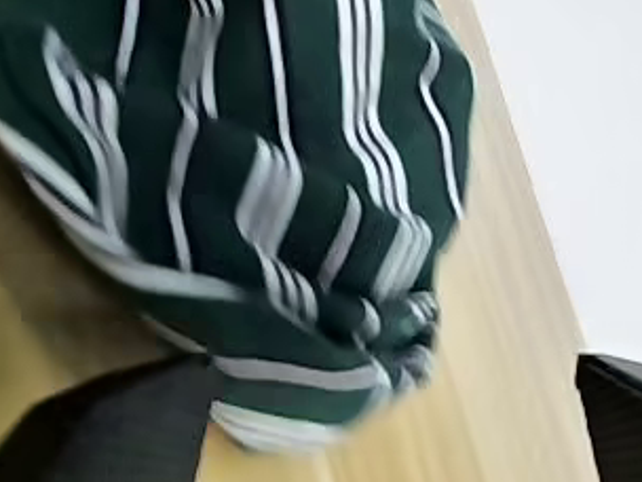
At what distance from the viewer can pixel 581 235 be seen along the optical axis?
622mm

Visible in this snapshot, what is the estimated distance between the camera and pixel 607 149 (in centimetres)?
61.7

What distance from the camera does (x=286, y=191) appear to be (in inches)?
5.86

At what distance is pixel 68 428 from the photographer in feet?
0.21

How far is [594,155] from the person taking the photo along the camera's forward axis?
24.44 inches

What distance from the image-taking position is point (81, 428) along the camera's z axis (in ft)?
0.21
